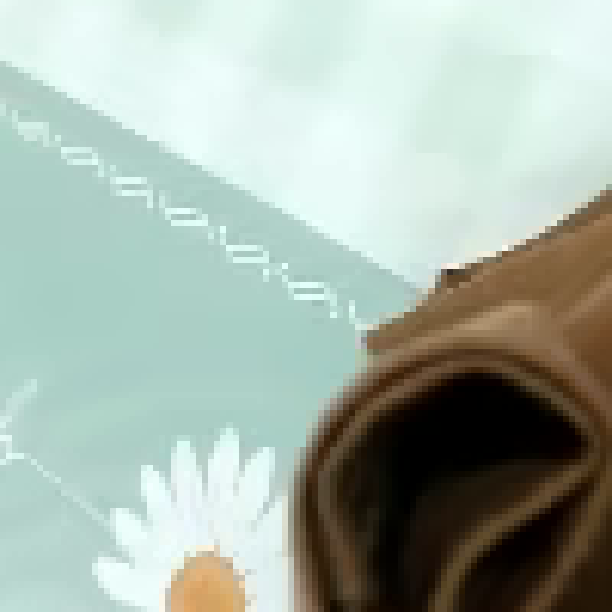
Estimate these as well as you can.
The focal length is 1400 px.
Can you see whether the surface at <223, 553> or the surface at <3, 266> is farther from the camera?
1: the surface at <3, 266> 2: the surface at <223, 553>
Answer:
1: the surface at <3, 266>
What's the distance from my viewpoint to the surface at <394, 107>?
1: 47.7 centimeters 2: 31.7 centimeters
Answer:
1: 47.7 centimeters
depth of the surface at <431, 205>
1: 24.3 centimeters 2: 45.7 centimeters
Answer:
2: 45.7 centimeters
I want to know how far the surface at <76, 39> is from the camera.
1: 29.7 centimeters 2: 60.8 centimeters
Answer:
2: 60.8 centimeters
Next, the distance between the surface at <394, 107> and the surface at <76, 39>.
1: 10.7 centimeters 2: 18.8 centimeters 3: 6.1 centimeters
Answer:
2: 18.8 centimeters
